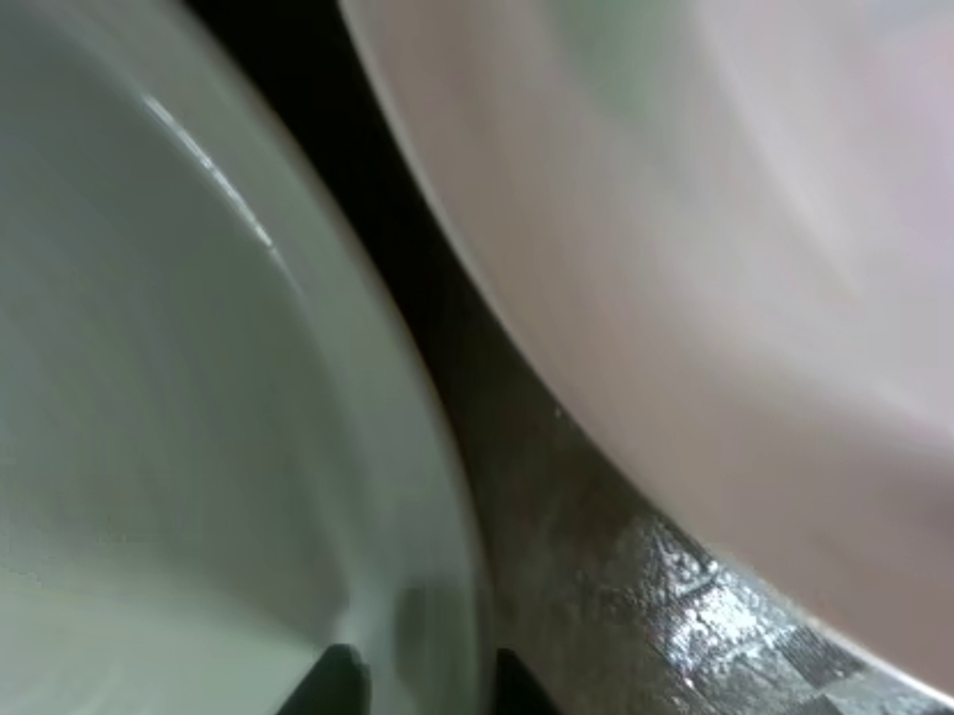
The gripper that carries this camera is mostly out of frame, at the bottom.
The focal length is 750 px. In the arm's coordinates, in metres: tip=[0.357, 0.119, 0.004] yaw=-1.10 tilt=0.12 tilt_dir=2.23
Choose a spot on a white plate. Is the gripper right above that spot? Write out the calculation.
White plate: pixel (33, 414)
Going straight down, the gripper lands at: (414, 684)
Gap right in the image: about -0.047 m
Gap up in the image: about 0.033 m
Image right, in the arm's axes = (cos(yaw), sin(yaw)) = (cos(-1.10), sin(-1.10)) = (0.454, -0.891)
Image up, in the arm's axes = (-sin(yaw), cos(yaw)) = (0.891, 0.454)
Move = gap right * image right + gap up * image up = -0.047 * (0.454, -0.891) + 0.033 * (0.891, 0.454) = (0.008, 0.057) m
Goal = tip + move = (0.357, 0.119) + (0.008, 0.057) = (0.365, 0.176) m
Length of the move = sqrt(0.008^2 + 0.057^2) = 0.058 m
Lined up (within 0.02 m)? 0.058 >= 0.02, so no
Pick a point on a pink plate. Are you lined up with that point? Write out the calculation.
Pink plate: pixel (791, 297)
Going straight down, the gripper lands at: (414, 684)
Gap right in the image: about 0.034 m
Gap up in the image: about 0.052 m
Image right, in the arm's axes = (cos(yaw), sin(yaw)) = (cos(-1.10), sin(-1.10)) = (0.454, -0.891)
Image up, in the arm's axes = (-sin(yaw), cos(yaw)) = (0.891, 0.454)
Move = gap right * image right + gap up * image up = 0.034 * (0.454, -0.891) + 0.052 * (0.891, 0.454) = (0.062, -0.007) m
Goal = tip + move = (0.357, 0.119) + (0.062, -0.007) = (0.419, 0.112) m
Length of the move = sqrt(0.062^2 + (-0.007)^2) = 0.062 m
Lined up (within 0.02 m)? 0.062 >= 0.02, so no
